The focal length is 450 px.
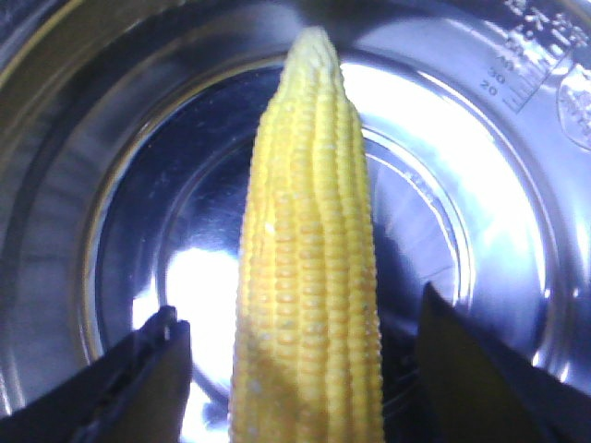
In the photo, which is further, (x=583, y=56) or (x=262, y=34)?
(x=262, y=34)

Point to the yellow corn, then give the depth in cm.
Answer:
(308, 278), 14.3 cm

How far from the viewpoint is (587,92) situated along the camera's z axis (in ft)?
0.454

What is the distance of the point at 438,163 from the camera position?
19.7cm

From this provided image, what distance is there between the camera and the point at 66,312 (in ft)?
0.584

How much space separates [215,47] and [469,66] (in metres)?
0.098

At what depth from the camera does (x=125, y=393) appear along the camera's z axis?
0.086 m

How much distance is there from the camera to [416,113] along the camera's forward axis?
0.637 feet

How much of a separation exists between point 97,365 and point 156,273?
4.56 inches

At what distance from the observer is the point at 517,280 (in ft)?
0.586

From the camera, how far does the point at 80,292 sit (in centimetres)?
18.3

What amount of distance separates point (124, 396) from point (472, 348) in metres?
0.068

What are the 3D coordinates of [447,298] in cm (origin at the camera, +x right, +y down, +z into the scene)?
(6.7, 3.8, 19.7)

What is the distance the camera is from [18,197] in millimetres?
162

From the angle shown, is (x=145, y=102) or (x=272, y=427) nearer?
(x=272, y=427)

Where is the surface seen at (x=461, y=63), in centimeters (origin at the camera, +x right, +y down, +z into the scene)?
(6.2, -5.5, 17.0)

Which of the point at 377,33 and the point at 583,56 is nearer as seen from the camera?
the point at 583,56

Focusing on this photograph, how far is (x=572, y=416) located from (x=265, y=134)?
0.123 meters
